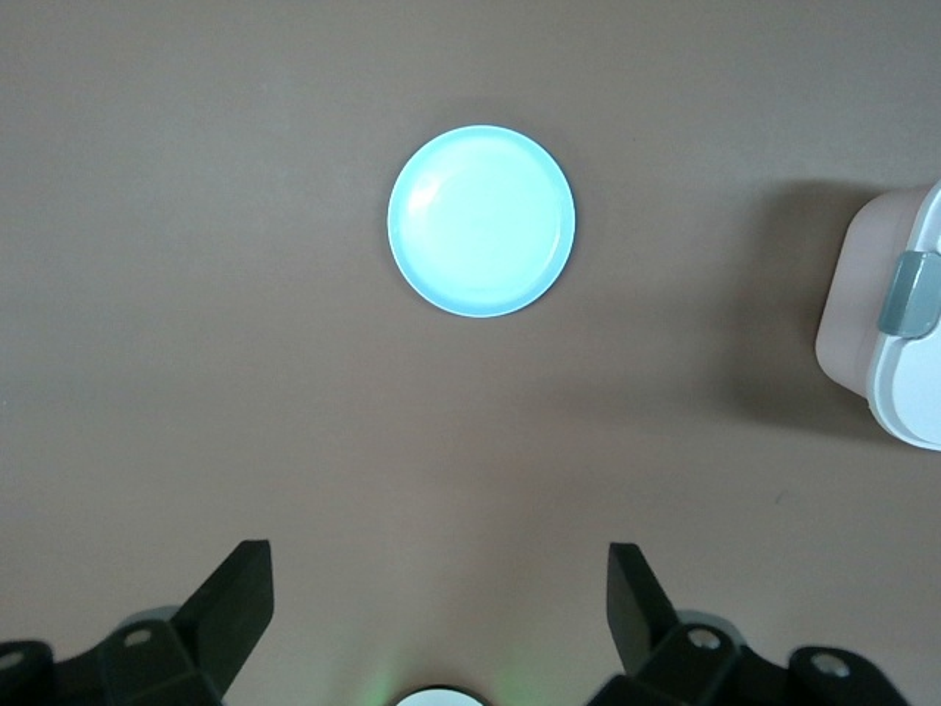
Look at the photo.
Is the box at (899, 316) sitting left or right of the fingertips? Right
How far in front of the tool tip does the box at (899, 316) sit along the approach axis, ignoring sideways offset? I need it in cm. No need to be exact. Around 28 cm
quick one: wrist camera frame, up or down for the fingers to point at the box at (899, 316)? Up
